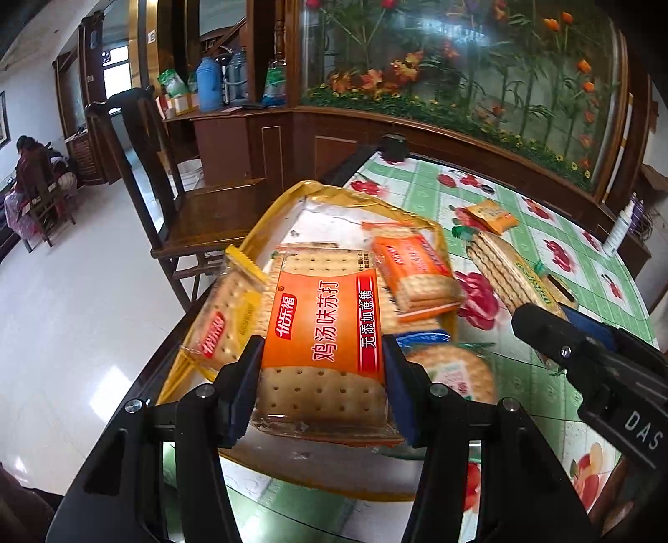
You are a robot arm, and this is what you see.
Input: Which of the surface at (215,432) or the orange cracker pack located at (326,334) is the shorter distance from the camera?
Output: surface at (215,432)
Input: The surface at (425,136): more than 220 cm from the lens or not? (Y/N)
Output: N
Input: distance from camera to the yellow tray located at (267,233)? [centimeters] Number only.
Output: 24.8
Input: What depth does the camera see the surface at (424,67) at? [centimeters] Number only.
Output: 83.1
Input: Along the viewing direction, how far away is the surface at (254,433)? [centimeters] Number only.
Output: 14.8
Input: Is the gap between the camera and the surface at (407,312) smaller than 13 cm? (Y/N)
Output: N
